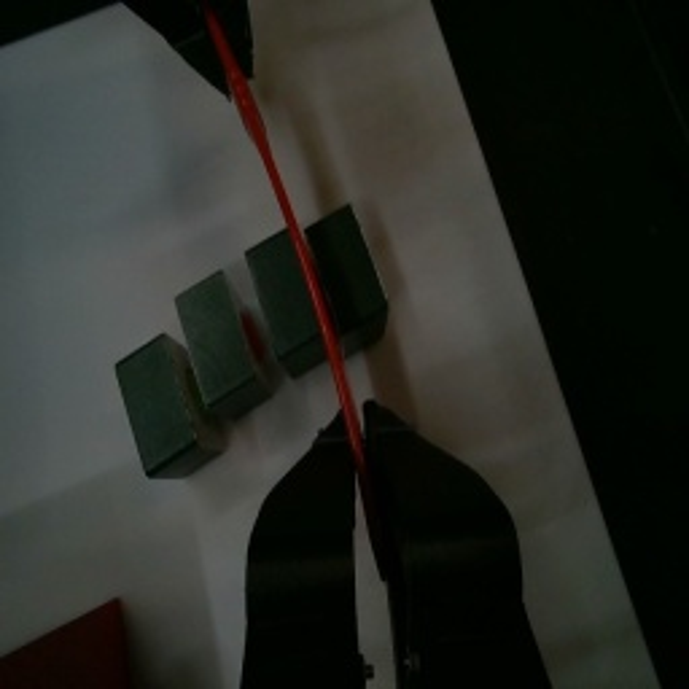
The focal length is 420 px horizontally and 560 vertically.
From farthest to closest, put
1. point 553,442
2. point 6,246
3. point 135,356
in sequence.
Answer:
point 6,246
point 553,442
point 135,356

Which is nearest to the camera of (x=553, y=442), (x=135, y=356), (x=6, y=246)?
(x=135, y=356)

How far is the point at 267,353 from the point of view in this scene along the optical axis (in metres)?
0.178

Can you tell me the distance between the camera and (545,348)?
6.75 inches

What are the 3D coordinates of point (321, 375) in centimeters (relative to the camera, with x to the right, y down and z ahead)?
(-1.0, 0.9, 17.4)

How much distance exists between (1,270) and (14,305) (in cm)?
1.7

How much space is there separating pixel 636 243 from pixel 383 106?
0.123 metres

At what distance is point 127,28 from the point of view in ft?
0.730

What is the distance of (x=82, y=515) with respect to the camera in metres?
0.168

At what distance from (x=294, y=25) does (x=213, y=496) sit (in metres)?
0.180

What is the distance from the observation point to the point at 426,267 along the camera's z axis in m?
0.182

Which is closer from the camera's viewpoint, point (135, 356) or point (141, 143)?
point (135, 356)

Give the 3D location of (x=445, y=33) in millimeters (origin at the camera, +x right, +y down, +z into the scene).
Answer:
(50, -119, 209)

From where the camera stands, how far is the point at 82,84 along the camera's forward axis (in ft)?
0.710

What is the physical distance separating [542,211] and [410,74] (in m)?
0.081

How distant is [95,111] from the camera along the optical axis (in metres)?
0.212

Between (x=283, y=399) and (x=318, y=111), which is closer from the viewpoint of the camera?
(x=283, y=399)

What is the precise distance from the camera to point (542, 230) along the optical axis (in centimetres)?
18.3

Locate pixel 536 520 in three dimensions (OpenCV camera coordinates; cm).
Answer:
(7.3, 5.0, 15.7)

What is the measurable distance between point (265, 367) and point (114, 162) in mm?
114

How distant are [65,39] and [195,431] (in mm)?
199

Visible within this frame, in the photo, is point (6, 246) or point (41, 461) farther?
point (6, 246)

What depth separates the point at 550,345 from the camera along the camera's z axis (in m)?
0.172
